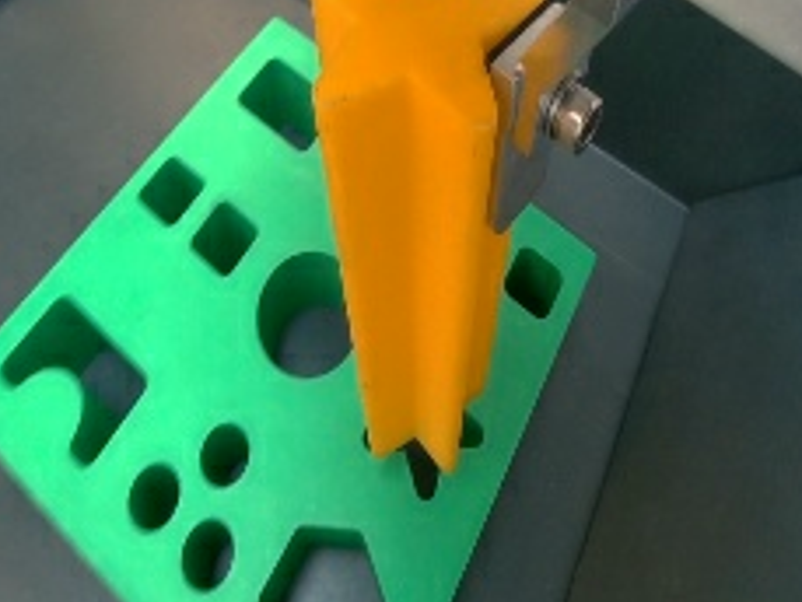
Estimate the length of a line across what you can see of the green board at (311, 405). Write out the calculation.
Physical size ≈ 22.9 cm
Edge pixels: (82, 235), (478, 529)
Size in the image = √((478 - 82)² + (529 - 235)²) = 493 px
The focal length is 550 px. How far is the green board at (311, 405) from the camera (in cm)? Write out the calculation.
Depth = focal length × physical size / size in the image = 550 × 22.9 / 493 = 25.5 cm
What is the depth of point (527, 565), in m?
0.284
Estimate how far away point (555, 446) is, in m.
0.309
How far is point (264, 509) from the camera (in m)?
0.239
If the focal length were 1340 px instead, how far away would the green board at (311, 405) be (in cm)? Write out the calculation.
Depth = focal length × physical size / size in the image = 1340 × 22.9 / 493 = 62.2 cm
